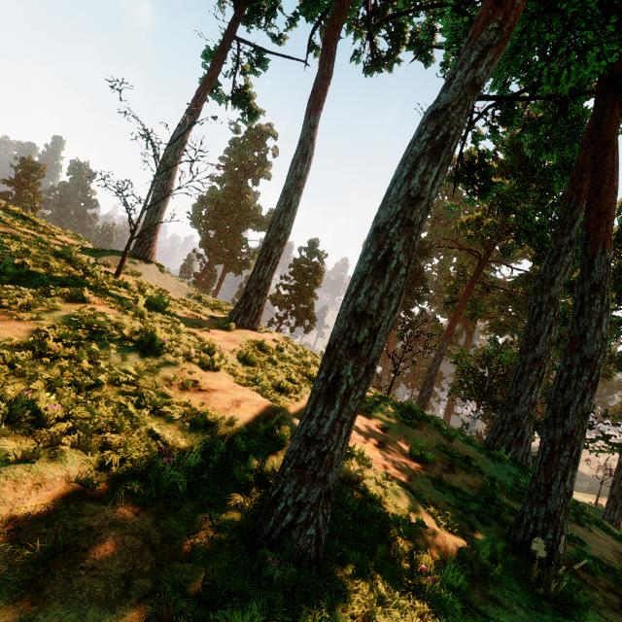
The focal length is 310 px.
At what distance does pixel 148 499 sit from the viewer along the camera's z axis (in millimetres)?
3314

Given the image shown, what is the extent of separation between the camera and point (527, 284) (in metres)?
38.3

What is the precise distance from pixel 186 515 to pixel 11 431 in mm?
2063

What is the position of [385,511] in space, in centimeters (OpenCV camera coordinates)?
(111, 299, 463)

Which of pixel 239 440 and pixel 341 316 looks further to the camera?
pixel 239 440

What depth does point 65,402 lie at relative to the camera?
13.3ft

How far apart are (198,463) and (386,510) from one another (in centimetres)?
296

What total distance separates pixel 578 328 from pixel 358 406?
5.23 metres

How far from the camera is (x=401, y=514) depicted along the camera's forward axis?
189 inches

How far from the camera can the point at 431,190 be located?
340 centimetres

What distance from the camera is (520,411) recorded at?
1223 cm

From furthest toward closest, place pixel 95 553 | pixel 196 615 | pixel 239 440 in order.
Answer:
pixel 239 440
pixel 95 553
pixel 196 615

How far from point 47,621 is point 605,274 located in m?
8.68

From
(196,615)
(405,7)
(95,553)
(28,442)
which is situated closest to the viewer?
(196,615)

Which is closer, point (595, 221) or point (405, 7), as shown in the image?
point (595, 221)

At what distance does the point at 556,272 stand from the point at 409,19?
10417 millimetres

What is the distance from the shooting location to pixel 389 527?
4.35m

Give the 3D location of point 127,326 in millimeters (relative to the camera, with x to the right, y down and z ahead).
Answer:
(-3751, 308, 6367)

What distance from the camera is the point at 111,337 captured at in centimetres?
571

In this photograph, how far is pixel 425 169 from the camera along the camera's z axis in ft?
11.0

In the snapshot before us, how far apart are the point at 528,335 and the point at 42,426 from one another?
49.0 ft

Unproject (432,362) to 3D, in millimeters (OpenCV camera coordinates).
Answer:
(11098, 4731, 28297)

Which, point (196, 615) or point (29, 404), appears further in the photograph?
point (29, 404)
